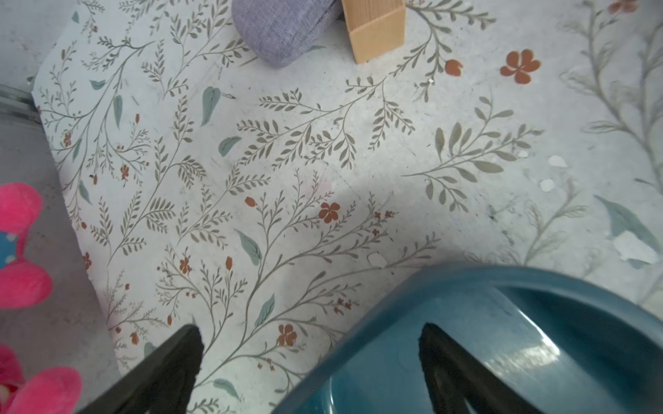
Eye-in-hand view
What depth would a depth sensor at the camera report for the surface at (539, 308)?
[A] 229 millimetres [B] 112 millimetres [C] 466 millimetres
[B]
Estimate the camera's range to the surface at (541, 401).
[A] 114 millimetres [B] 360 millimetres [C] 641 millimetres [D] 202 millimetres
[A]
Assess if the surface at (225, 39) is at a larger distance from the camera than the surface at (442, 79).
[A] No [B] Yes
[B]
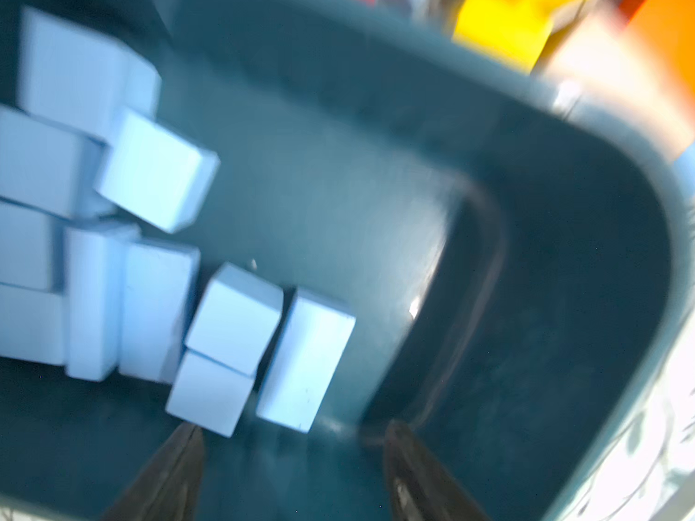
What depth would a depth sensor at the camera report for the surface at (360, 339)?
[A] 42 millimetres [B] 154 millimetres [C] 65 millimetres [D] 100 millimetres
[B]
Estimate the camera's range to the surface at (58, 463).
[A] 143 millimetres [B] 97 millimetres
[B]
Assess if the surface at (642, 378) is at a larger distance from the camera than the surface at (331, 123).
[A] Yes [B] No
[B]
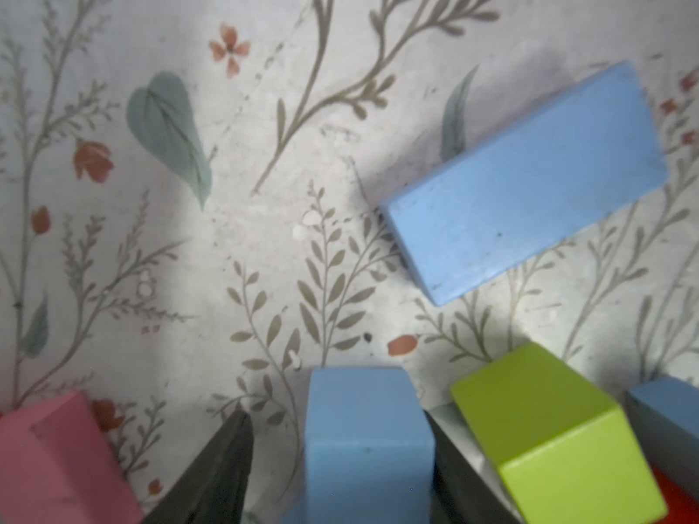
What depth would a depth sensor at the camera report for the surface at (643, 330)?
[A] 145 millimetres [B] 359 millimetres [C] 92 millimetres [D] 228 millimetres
[C]
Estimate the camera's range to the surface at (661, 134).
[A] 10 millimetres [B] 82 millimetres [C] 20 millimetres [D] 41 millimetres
[B]
